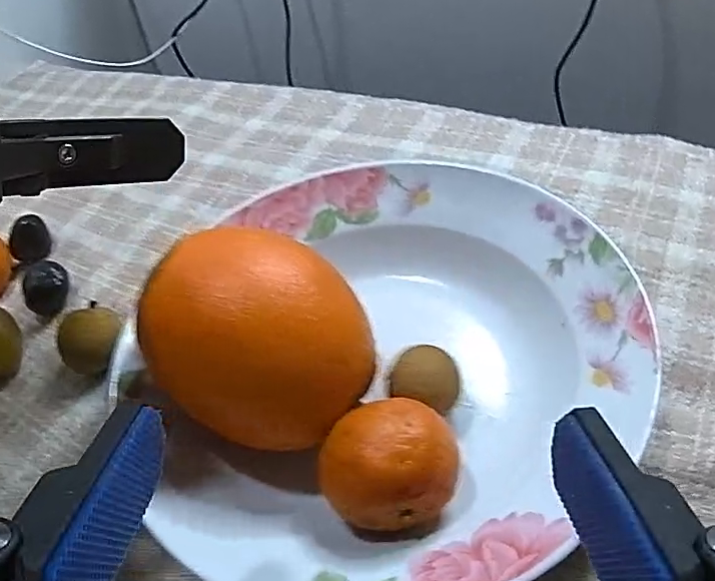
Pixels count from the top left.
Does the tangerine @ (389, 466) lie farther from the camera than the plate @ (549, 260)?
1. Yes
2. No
2.
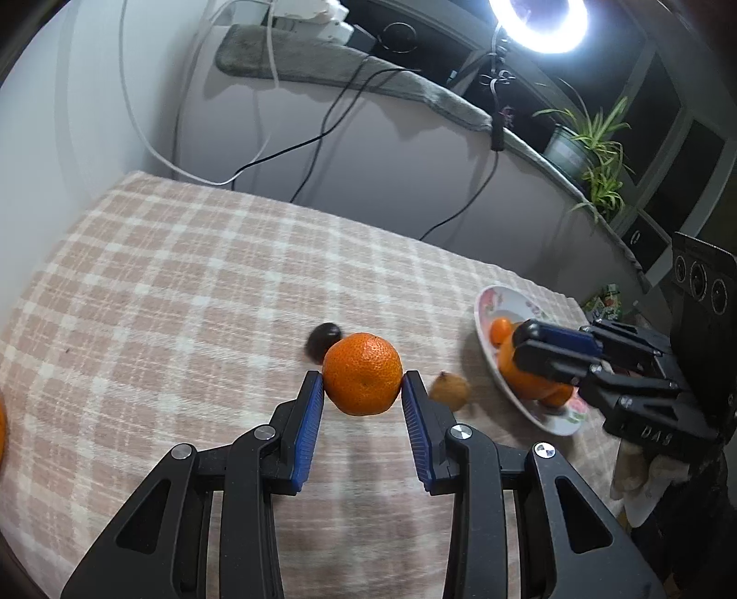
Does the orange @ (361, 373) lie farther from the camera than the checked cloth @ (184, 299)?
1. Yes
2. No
2.
